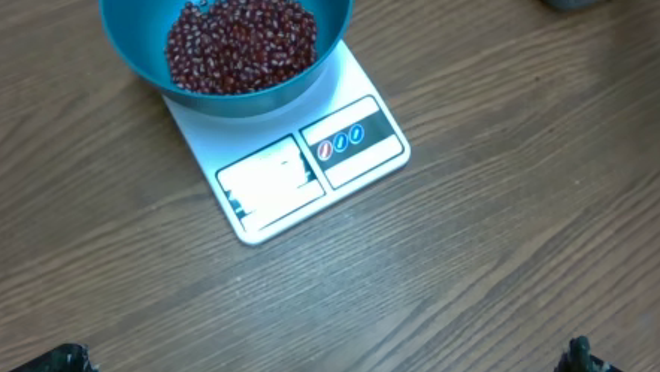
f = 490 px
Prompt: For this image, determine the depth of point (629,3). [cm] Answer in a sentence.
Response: The distance between the lens and point (629,3) is 46.6 cm.

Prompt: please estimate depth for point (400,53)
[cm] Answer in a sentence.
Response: Point (400,53) has a depth from the camera of 43.6 cm.

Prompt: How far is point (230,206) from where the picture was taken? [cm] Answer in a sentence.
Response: Relative to the camera, point (230,206) sits at a depth of 36.2 cm.

